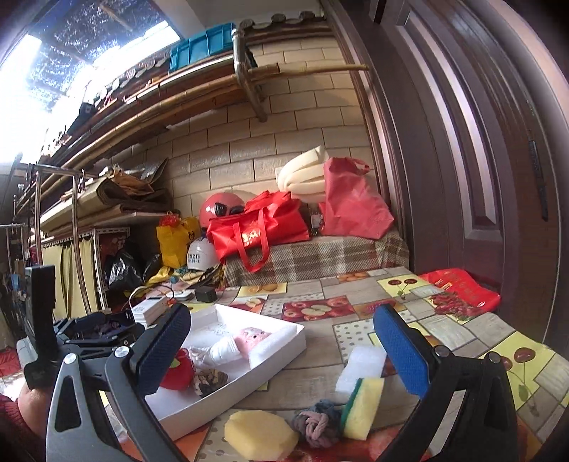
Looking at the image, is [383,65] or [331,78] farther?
[331,78]

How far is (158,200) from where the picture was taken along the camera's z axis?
112.0 centimetres

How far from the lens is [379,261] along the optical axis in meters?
0.74

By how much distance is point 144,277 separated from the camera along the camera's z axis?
3.124 ft

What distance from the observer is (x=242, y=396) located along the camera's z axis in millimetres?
217

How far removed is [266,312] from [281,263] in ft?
1.12

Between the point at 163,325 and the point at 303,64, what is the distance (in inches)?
62.05

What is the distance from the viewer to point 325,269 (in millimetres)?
811

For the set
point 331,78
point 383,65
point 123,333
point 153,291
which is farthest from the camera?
point 331,78

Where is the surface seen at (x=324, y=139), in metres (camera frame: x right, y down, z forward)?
(0.238, -0.568, 1.114)

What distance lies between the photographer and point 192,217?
1157 mm

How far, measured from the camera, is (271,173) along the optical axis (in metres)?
1.16

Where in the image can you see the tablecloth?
[462, 331]

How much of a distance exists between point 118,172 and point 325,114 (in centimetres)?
115.2

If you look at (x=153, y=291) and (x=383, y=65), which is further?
(x=153, y=291)

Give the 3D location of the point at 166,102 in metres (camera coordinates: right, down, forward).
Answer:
(-0.545, -0.659, 0.782)

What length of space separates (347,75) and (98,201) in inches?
60.40

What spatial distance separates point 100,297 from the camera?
2.809 feet
